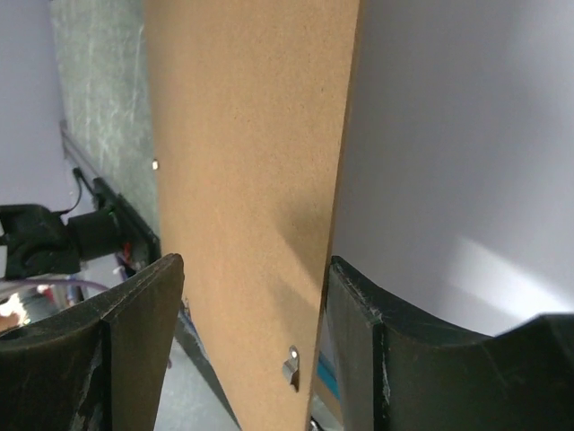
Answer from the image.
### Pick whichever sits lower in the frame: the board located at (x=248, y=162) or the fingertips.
the fingertips

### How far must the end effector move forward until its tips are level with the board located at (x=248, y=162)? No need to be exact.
0.05 metres

